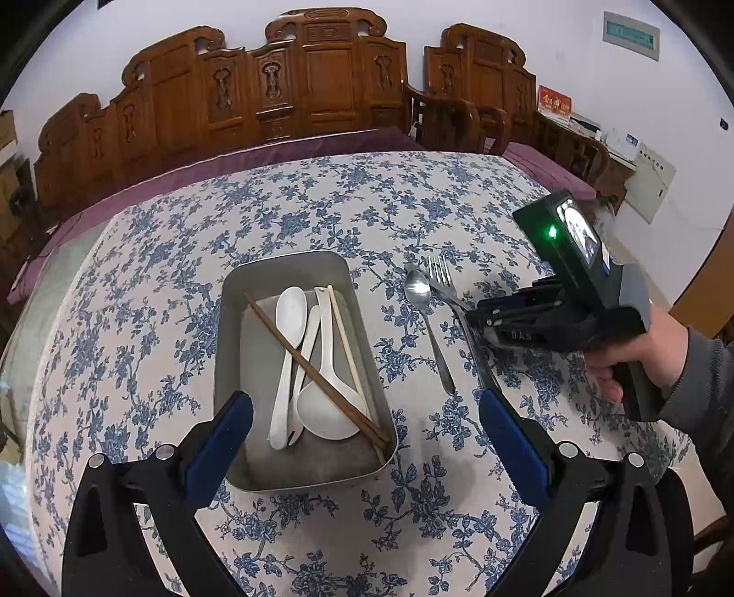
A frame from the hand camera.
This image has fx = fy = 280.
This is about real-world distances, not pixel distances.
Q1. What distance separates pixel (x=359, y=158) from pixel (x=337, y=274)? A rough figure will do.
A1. Approx. 414 millimeters.

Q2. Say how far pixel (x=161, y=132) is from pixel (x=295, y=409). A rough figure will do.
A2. Approx. 1359 millimeters.

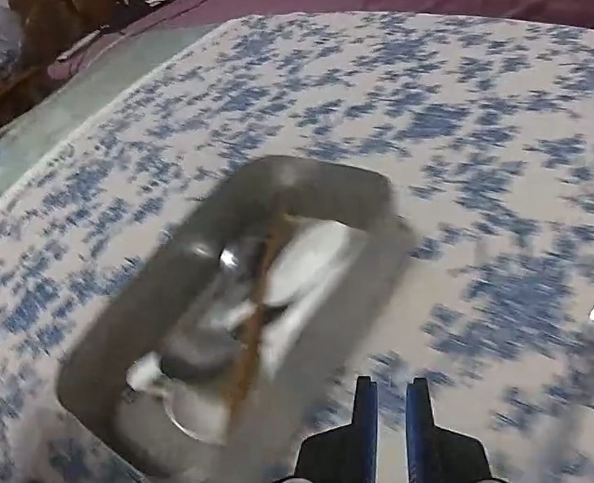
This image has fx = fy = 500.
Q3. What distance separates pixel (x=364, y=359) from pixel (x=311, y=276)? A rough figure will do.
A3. Approx. 59 millimeters.

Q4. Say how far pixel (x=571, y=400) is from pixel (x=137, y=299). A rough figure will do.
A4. Approx. 249 millimeters.

